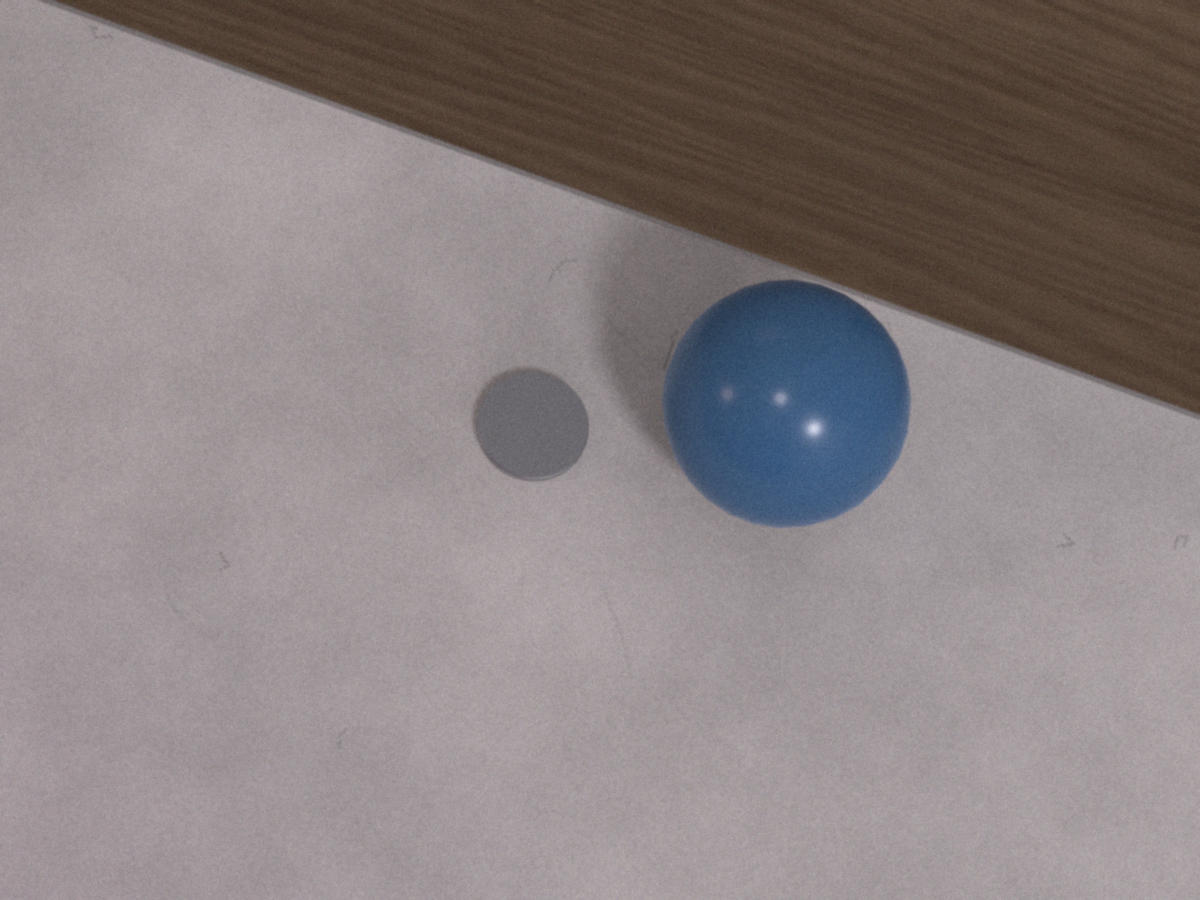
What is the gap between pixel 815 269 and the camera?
4.440 ft

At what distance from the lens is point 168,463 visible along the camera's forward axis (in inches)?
17.48

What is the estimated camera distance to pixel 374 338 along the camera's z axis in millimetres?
456

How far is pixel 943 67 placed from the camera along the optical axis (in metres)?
1.401

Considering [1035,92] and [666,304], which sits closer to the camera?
[666,304]

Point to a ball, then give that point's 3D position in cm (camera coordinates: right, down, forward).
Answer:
(786, 403), at (3.1, -0.8, 41.8)

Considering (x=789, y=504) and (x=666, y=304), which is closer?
(x=789, y=504)

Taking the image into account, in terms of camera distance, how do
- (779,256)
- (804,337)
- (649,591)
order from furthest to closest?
(779,256), (649,591), (804,337)

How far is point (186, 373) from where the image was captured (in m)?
0.450

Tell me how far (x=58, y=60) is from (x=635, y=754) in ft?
0.539

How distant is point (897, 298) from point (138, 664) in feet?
3.146

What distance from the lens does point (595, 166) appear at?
1.355 meters

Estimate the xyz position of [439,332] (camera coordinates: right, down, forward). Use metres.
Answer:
(-0.029, -0.021, 0.458)

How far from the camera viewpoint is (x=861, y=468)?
42.6 centimetres

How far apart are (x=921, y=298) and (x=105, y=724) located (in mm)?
970

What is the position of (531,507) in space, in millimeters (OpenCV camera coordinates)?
(-12, 10, 450)

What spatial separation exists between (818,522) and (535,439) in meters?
0.053

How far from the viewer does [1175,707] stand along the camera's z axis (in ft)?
1.492
